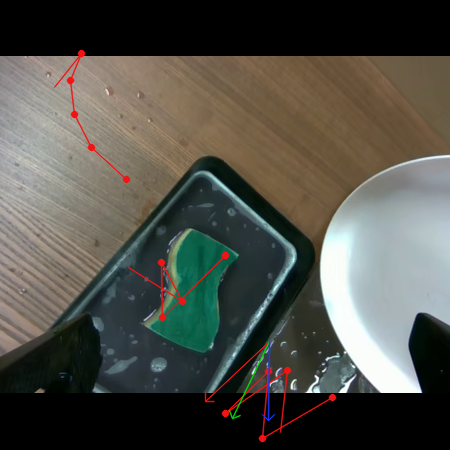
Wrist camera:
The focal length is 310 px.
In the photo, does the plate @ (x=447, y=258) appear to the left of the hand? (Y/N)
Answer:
N
